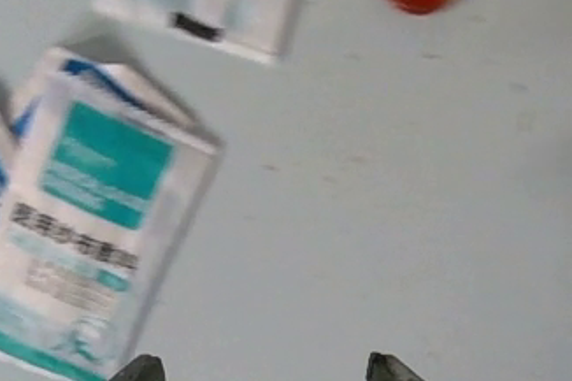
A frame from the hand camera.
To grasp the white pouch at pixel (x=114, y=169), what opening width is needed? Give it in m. 0.058 metres
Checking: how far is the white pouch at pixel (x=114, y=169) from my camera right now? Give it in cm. 24.8 centimetres
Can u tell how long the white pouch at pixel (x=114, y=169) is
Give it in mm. 99 millimetres
